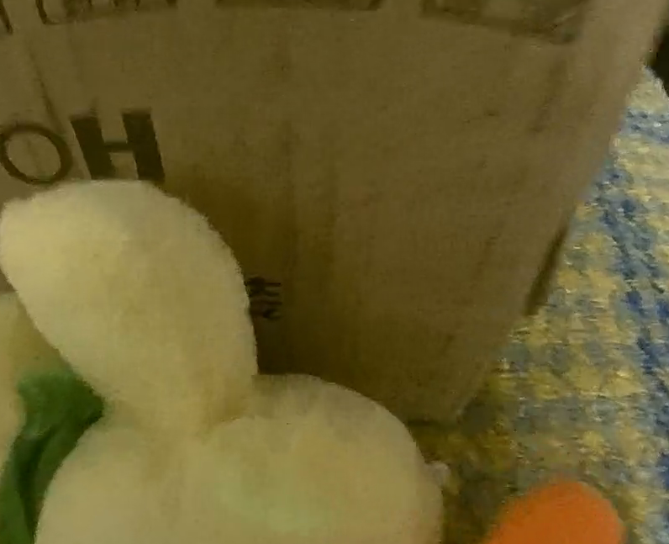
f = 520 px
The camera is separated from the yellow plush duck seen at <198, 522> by 6 centimeters.
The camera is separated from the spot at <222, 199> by 7 centimeters.
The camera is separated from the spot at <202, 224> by 7 centimeters.
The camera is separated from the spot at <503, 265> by 8 centimeters.
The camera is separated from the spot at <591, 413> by 14 centimeters.
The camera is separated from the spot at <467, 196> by 7 centimeters.
